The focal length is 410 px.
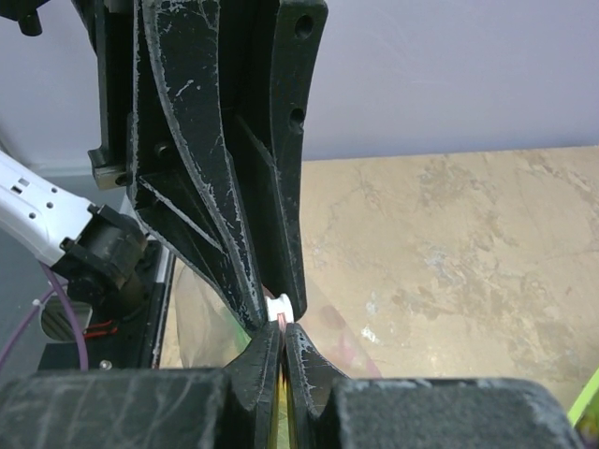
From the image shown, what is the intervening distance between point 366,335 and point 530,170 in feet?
1.367

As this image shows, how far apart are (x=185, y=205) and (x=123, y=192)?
1.811ft

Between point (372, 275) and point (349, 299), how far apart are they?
5.0 cm

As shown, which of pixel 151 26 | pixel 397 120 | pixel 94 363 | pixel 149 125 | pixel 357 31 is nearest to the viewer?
pixel 151 26

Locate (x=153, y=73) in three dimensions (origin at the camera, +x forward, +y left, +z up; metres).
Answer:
(0.131, 0.048, 0.049)

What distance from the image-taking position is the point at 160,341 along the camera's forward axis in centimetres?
48.5

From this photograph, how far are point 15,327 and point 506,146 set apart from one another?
2.656ft

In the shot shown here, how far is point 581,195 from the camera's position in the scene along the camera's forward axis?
636 millimetres

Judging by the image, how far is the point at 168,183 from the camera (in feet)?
0.536

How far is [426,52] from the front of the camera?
59.9 centimetres

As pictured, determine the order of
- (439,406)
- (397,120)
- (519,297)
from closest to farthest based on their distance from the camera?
1. (439,406)
2. (519,297)
3. (397,120)

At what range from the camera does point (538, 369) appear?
45.7 cm

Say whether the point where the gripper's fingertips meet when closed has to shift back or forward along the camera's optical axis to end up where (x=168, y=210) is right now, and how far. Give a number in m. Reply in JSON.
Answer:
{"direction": "forward", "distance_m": 0.029}

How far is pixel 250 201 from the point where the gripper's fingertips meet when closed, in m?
0.052

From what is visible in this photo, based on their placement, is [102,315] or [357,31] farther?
[357,31]

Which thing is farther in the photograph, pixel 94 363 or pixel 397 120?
pixel 397 120

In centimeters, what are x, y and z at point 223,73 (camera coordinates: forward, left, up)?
(13.9, 2.6, 5.2)

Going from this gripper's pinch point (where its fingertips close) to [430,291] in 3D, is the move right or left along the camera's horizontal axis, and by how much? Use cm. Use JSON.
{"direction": "right", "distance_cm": 17.5}

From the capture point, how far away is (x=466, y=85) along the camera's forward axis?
0.642 metres

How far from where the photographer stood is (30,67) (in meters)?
0.575

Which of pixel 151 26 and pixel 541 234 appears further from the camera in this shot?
pixel 541 234

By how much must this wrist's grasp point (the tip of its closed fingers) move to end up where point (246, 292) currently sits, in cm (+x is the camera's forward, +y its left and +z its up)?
(0.3, 1.3, 1.3)

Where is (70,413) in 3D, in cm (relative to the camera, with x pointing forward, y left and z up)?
(3.1, 1.8, -1.5)

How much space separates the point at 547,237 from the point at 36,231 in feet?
2.086

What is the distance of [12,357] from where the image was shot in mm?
465

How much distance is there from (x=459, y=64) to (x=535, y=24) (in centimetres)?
10.8

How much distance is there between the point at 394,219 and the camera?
0.610 meters
